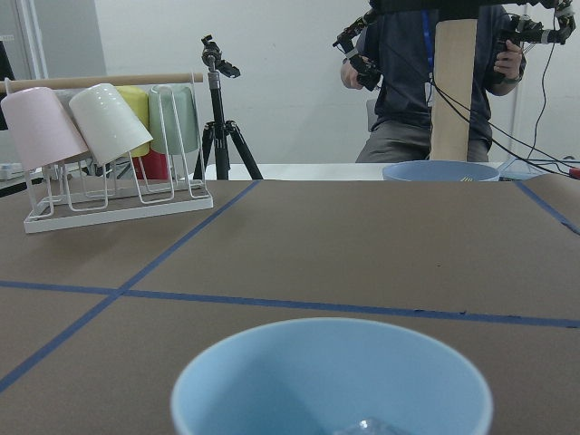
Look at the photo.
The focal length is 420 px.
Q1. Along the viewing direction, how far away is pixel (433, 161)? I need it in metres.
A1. approximately 0.836 m

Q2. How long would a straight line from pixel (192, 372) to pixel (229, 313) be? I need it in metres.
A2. approximately 0.130 m

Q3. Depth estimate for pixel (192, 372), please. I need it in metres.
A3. approximately 0.180 m

